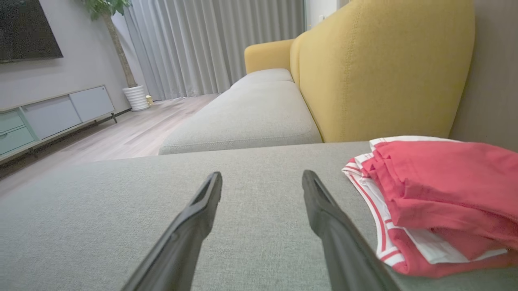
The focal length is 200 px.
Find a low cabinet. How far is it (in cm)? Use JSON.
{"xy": [52, 117], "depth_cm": 187.0}
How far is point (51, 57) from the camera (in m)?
2.067
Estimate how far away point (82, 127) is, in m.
2.513
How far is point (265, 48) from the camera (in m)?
2.613
